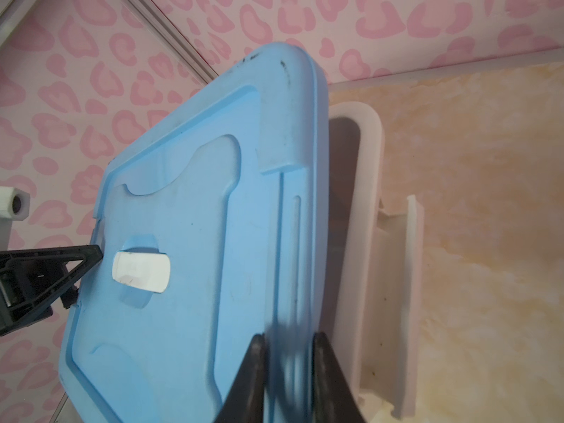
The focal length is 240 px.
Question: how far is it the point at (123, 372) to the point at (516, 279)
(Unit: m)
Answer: 0.334 meters

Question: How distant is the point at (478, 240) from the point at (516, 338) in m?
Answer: 0.082 meters

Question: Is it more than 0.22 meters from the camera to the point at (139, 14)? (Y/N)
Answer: Y

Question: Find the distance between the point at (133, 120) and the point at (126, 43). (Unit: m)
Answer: 0.153 meters

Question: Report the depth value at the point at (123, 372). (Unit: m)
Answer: 0.183 meters

